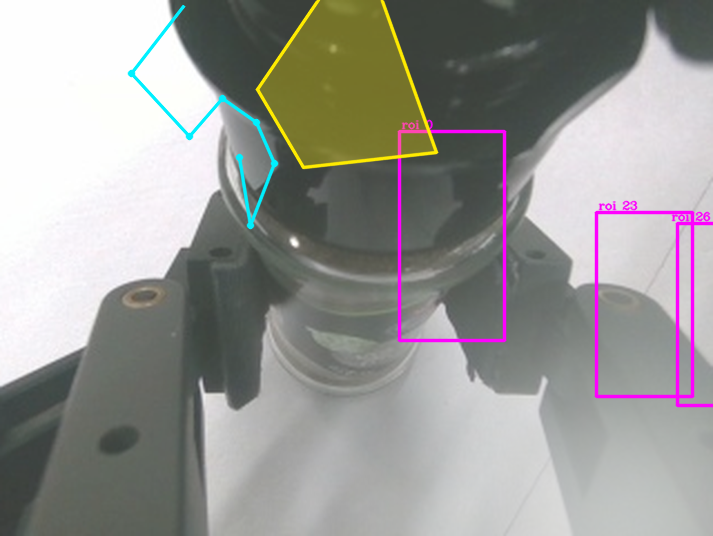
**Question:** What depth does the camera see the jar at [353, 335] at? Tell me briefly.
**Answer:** The jar at [353, 335] sits about 2.8 inches away.

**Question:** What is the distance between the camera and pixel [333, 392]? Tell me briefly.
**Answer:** Depth: 4.8 inches.

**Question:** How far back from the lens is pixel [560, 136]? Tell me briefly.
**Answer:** 6.6 inches or so.

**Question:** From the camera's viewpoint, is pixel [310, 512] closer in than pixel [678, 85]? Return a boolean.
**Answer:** True

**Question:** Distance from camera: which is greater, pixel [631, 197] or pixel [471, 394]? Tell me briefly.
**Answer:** The more distant is pixel [631, 197].

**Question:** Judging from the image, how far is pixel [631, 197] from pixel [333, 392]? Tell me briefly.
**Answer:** Just about 4.5 inches.

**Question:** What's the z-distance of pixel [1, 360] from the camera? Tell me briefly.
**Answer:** Roughly 4.8 inches.

